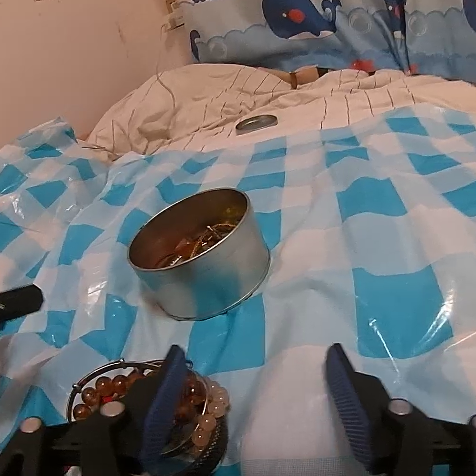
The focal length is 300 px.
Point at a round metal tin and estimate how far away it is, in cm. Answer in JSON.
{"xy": [202, 265], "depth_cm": 17.4}
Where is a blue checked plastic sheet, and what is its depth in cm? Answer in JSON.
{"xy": [422, 245], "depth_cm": 16.9}
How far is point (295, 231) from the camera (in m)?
0.230
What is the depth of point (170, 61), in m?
0.922
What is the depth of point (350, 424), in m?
0.085
